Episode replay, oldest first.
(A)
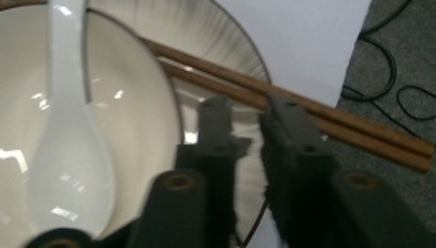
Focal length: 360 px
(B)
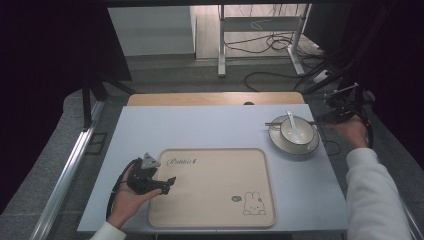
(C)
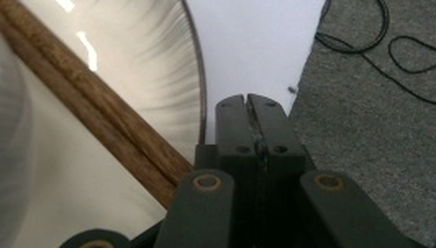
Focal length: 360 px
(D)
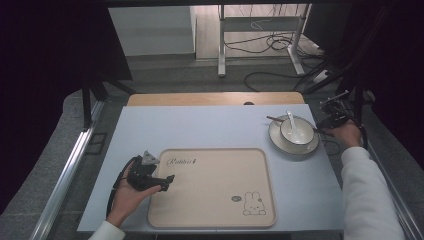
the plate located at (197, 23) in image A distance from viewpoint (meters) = 0.200
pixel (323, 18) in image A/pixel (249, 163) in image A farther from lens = pixel (323, 18) in image A
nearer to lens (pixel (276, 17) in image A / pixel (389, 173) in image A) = pixel (276, 17) in image A
